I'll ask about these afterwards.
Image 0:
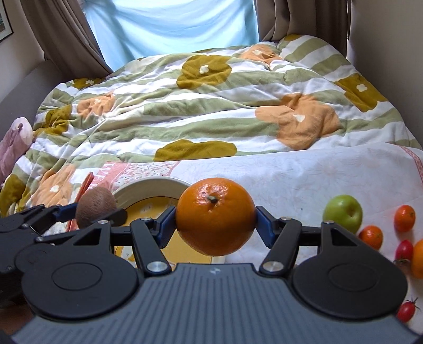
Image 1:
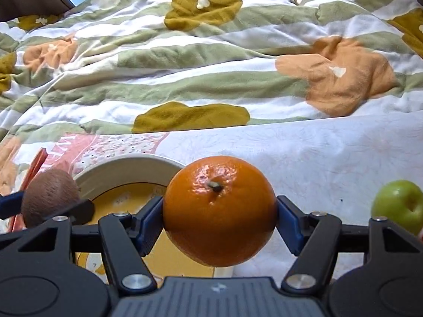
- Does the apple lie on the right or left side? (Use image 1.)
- Right
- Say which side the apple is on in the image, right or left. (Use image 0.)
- Right
